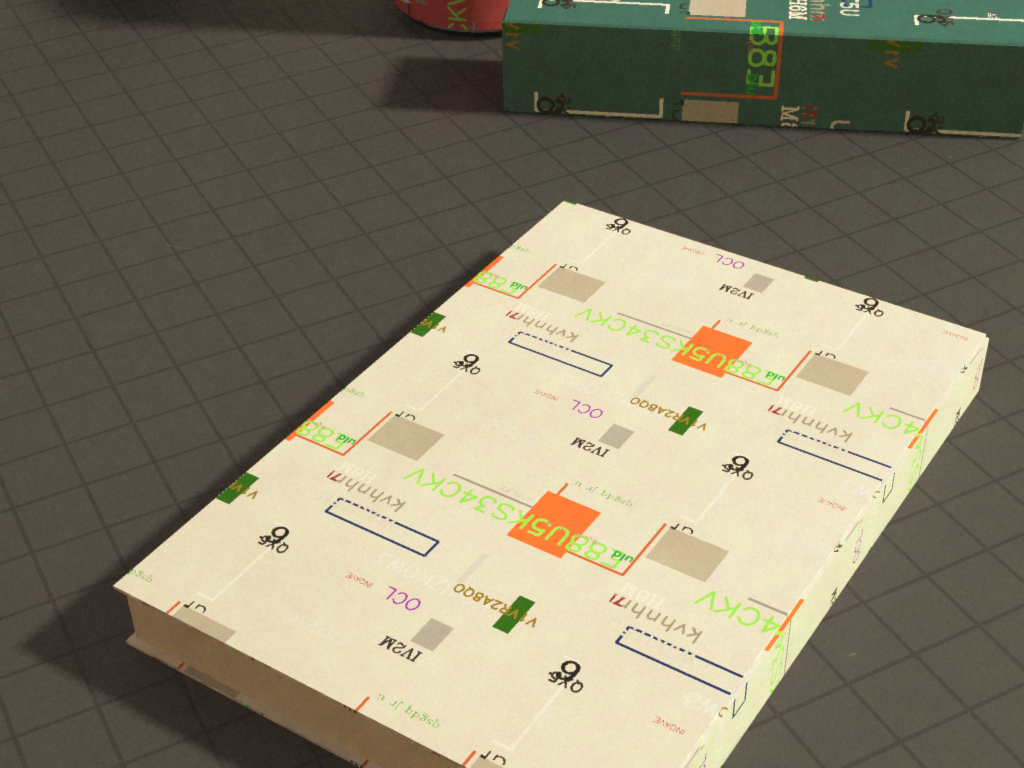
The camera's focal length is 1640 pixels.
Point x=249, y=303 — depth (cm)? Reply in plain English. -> Looking through the camera, point x=249, y=303 is about 50.2 cm away.
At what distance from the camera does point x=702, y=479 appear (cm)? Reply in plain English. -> The camera is separated from point x=702, y=479 by 40.5 cm.
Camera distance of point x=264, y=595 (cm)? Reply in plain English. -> From the look of it, point x=264, y=595 is 37.6 cm from the camera.
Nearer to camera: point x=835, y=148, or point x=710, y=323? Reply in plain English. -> Between point x=835, y=148 and point x=710, y=323, the one more in the foreground is point x=710, y=323.
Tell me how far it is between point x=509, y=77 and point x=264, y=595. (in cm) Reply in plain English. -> The actual distance between point x=509, y=77 and point x=264, y=595 is close to 26.9 cm.
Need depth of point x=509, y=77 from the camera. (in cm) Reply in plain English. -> From the lens, point x=509, y=77 is about 58.6 cm away.
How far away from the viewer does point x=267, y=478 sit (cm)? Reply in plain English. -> Point x=267, y=478 has a depth from the camera of 40.8 cm.
